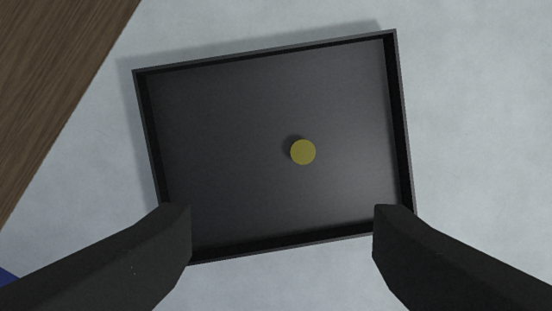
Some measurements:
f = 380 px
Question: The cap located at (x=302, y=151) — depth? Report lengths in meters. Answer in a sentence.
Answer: The cap located at (x=302, y=151) is at a depth of 0.441 meters.

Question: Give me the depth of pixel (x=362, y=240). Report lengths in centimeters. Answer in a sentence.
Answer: Measured from the camera, pixel (x=362, y=240) is 48.0 centimeters away.

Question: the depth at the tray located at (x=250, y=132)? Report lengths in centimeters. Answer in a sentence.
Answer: The tray located at (x=250, y=132) is at a depth of 45.5 centimeters.

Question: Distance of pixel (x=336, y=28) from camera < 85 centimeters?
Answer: Yep.

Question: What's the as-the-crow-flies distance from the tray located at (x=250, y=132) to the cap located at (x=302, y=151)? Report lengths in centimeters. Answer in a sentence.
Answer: The distance of the tray located at (x=250, y=132) from the cap located at (x=302, y=151) is about 6.6 centimeters.

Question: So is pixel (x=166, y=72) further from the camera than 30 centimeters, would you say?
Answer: Yep.

